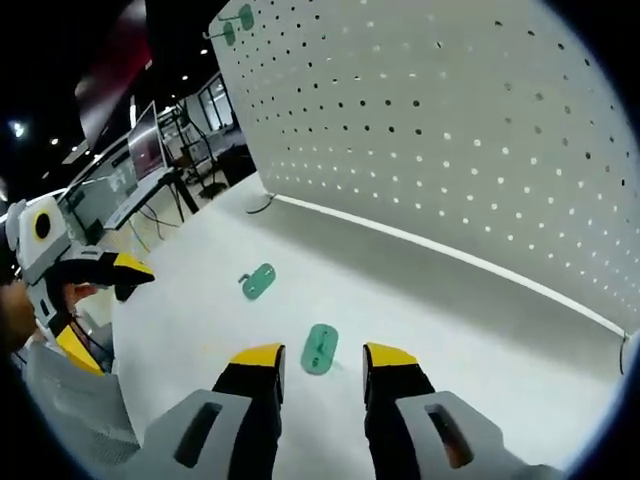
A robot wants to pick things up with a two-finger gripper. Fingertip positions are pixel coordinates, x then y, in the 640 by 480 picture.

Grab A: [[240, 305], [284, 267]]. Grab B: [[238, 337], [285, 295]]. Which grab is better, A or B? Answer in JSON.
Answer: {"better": "A", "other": "misses"}

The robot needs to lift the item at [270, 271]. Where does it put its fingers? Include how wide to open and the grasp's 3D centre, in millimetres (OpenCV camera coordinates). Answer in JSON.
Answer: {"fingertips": [[233, 309], [287, 260]], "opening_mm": 85, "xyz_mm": [-70, 41, 227]}

